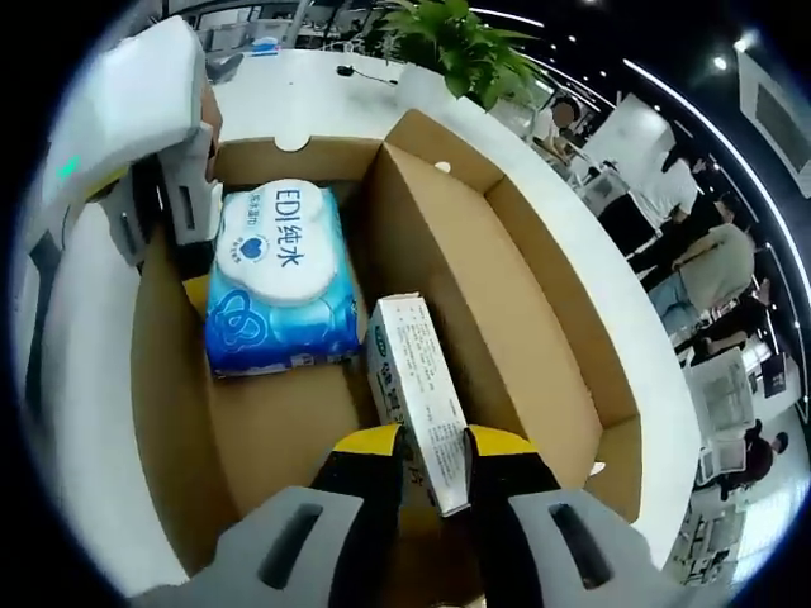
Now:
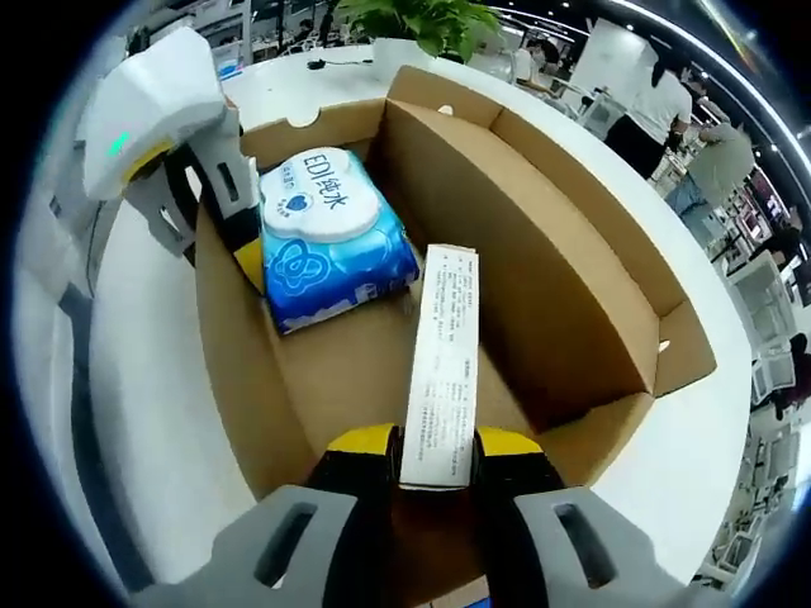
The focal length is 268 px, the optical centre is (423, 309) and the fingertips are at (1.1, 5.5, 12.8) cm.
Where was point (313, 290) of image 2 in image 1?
[247, 352]
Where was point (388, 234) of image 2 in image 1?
[334, 310]
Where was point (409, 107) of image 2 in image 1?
[403, 157]
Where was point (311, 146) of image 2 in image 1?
[293, 174]
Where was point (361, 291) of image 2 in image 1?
[297, 359]
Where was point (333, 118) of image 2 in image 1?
[322, 150]
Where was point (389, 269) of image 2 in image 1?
[328, 346]
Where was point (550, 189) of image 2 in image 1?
[523, 280]
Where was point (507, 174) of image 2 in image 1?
[473, 262]
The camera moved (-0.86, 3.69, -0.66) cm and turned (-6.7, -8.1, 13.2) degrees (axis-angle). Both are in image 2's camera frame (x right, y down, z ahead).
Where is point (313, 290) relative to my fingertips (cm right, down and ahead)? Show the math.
In image 1: (247, 352)
Lens distortion: too large to triangulate
Depth by eye ~ 13.9 cm
Right of the camera ~ -6.0 cm
Down from the camera ~ -1.0 cm
Offset = (right, down, depth) - fingertips = (-6.0, -1.0, 13.9) - (1.1, 5.5, 12.8) = (-7.1, -6.5, 1.1) cm
Between the fingers? no
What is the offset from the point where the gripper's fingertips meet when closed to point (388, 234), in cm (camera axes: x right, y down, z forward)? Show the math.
In image 1: (334, 310)
Lens distortion: small
Without the rotation = (334, 310) rotated by (6.7, 8.1, -13.2) degrees = (373, 295)
Disparity in y = 295 - 234 = 61 px
Pixels from centre = 295 - 309 = -14 px
Depth = (focal length * move down - pixels from centre * move ahead) / disparity = (268 * 3.69 - (-14) * (-0.66)) / 61 = (988.92 - 9.24) / 61 = 979.68 / 61 = 16.1 cm
Right of the camera = (x - centre x) * depth / focal length = (388 - 423) * 16.1 / 268 = -2.1 cm
Down from the camera = (y - centre y) * depth / focal length = (234 - 309) * 16.1 / 268 = -4.5 cm
Offset = (right, down, depth) - fingertips = (-2.1, -4.5, 16.1) - (1.1, 5.5, 12.8) = (-3.2, -10.0, 3.3) cm
Between the fingers? no
